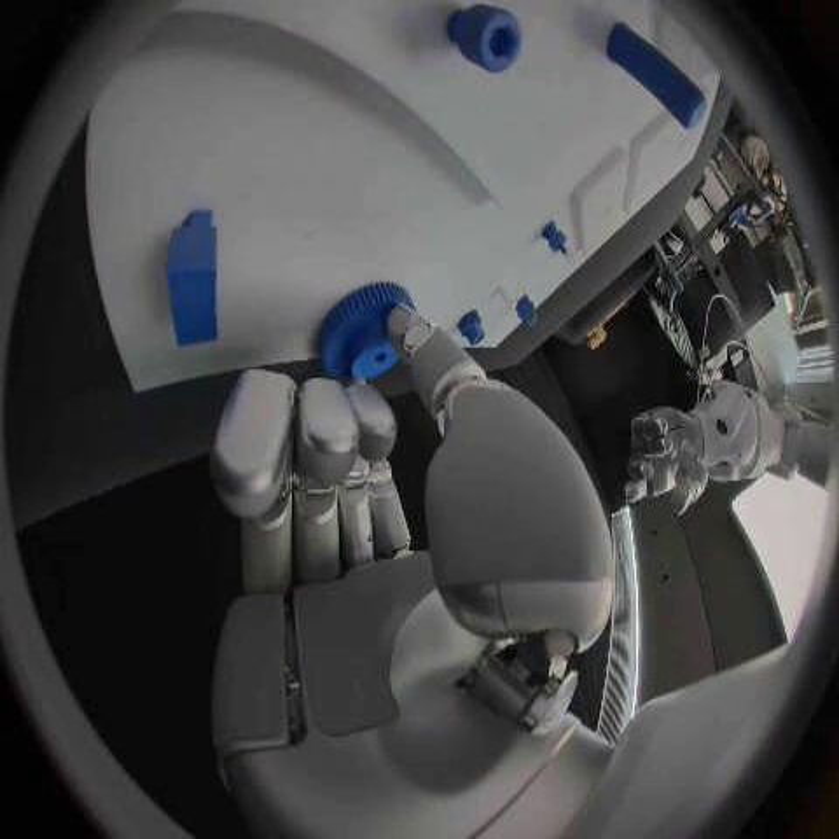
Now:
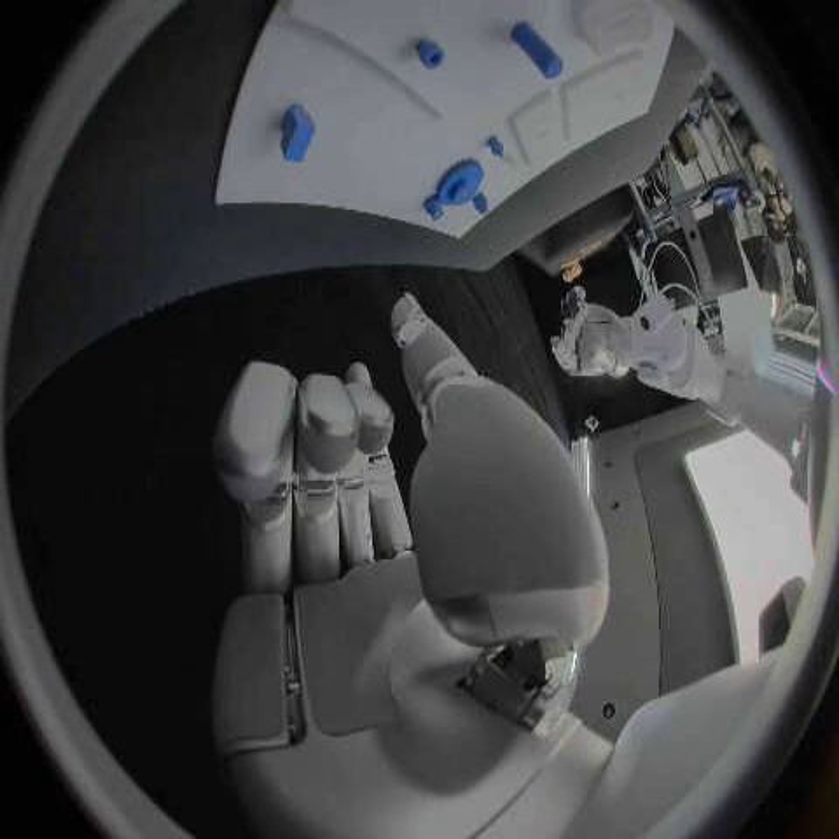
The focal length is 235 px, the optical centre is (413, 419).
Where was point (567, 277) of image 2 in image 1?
[592, 344]
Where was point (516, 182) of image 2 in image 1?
[563, 274]
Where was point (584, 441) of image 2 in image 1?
[625, 510]
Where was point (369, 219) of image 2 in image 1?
hidden
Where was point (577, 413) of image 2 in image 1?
[615, 482]
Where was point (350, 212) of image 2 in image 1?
hidden
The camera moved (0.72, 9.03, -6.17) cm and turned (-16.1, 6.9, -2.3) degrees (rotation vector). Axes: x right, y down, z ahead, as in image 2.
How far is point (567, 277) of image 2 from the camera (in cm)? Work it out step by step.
Match in image 1: (592, 344)
Lens distortion: too large to triangulate
Depth: about 149.6 cm
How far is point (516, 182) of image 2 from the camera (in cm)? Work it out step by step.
Match in image 1: (563, 274)
Lens distortion: too large to triangulate
Depth: about 26.4 cm
